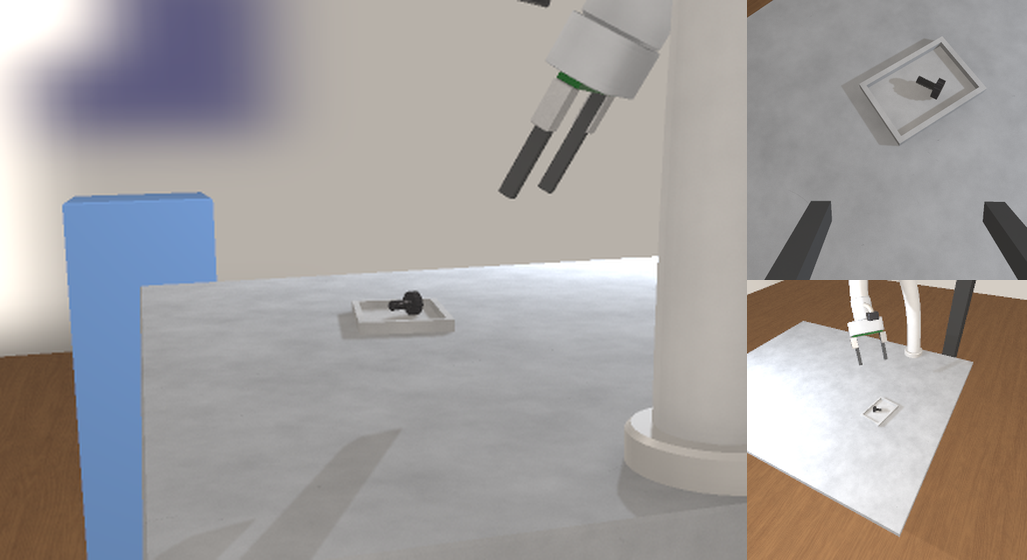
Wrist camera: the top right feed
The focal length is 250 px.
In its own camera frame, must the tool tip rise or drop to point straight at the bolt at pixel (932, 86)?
Up
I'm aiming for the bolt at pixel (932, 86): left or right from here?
Right
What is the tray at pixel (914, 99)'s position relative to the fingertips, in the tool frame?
Right 19mm, up 43mm, forward 170mm
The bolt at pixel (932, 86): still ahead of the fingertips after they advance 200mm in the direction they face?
No
